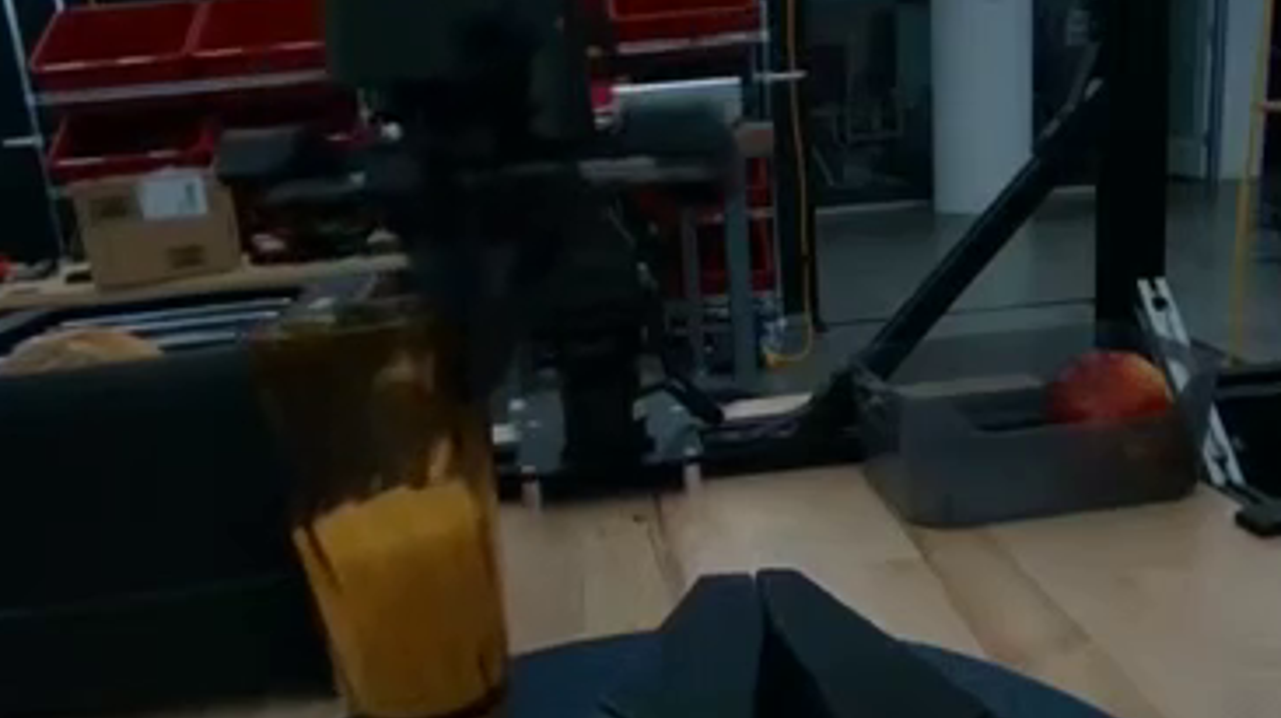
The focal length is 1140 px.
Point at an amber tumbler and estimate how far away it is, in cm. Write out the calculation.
Position in the image: (386, 439)
Edge pixels: (288, 538), (494, 495)
Size in the image = sqrt((494 - 288)^2 + (538 - 495)^2) = 210 px
Physical size: about 7.5 cm
Distance from the camera = focal length * physical size / size in the image = 1140 * 7.5 / 210 = 40.7 cm
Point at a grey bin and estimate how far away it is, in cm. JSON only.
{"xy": [967, 464], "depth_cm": 67.0}
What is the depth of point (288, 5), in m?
4.197
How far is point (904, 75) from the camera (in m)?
5.009
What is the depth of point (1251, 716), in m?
0.456
